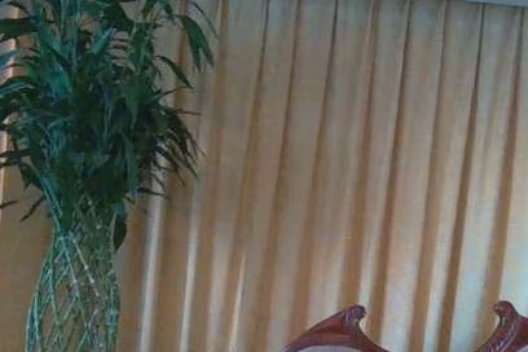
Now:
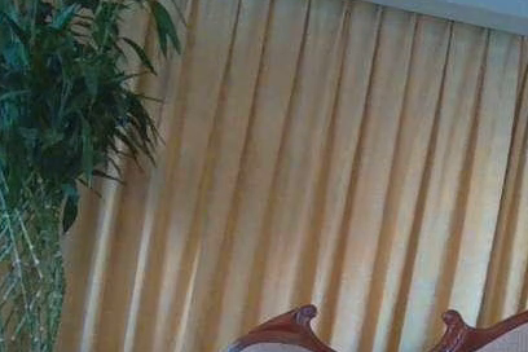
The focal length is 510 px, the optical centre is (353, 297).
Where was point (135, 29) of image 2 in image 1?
[169, 46]
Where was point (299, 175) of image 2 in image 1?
[338, 176]
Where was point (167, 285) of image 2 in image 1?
[216, 295]
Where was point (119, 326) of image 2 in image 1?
[173, 338]
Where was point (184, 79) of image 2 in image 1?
[219, 91]
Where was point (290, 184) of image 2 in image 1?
[329, 185]
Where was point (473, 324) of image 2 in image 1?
[526, 314]
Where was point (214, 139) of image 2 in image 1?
[251, 147]
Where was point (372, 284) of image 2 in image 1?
[418, 280]
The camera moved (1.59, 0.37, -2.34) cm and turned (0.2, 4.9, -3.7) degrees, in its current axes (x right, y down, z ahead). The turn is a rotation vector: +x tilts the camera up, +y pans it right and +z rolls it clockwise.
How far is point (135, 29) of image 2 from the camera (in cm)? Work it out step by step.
In image 1: (169, 46)
Lens distortion: small
With the camera's turn undone = (169, 46) rotated by (-0.2, -4.9, 3.7) degrees = (136, 27)
Parallax in y = 27 - 29 = -2 px, too small to triangulate
Depth by eye ~ 239.2 cm
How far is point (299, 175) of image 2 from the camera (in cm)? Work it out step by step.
In image 1: (338, 176)
Lens distortion: small
With the camera's turn undone = (338, 176) rotated by (-0.2, -4.9, 3.7) degrees = (302, 175)
Parallax in x = 302 - 299 = 3 px, too small to triangulate
Depth by eye ~ 248.1 cm
